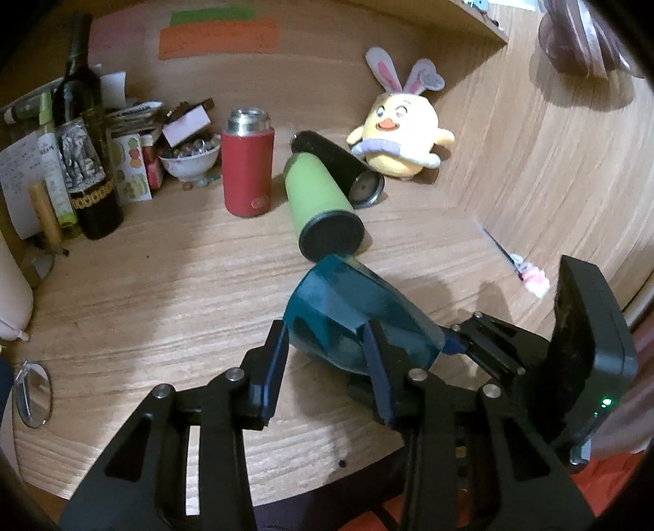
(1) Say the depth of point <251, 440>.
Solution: 0.130 meters or so.
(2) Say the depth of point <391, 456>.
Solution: 0.133 meters or so.
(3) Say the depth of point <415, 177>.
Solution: 0.510 meters or so.
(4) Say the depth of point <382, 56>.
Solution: 0.360 meters or so.
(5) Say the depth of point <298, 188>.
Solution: 0.272 meters or so.
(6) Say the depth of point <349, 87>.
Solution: 0.423 meters or so.
